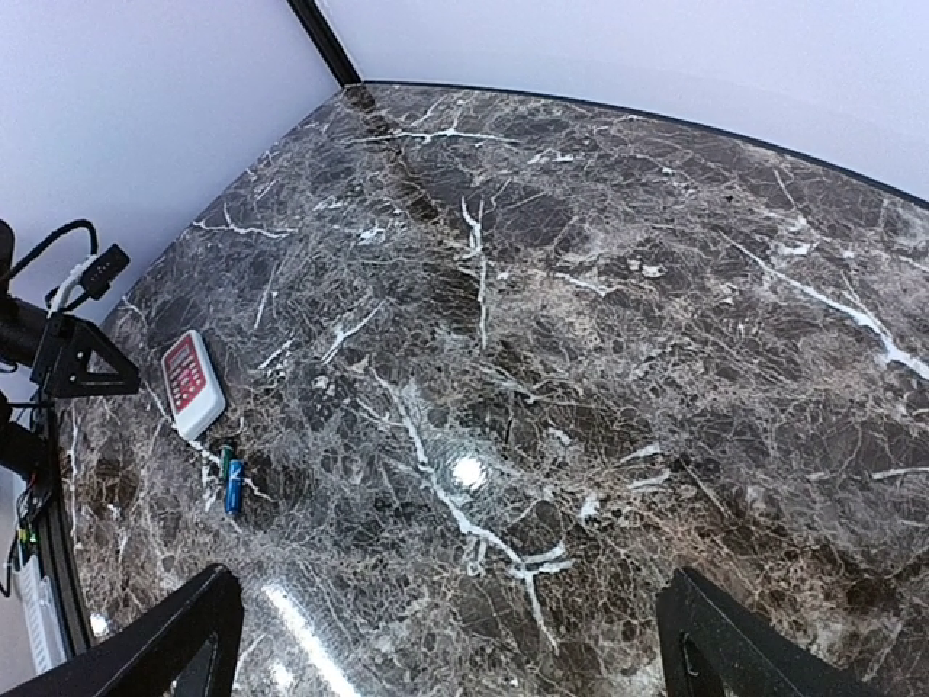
Q1. The white remote control @ x=195, y=392, left of the hand or right of it?
A1. left

Q2. Need depth of the white remote control @ x=195, y=392 from the camera. [millimetres] Number only.
A2. 412

Q3. What's the approach-axis offset to the blue battery @ x=237, y=468 from the fingertips (millimetres)? Number only.
A3. 218

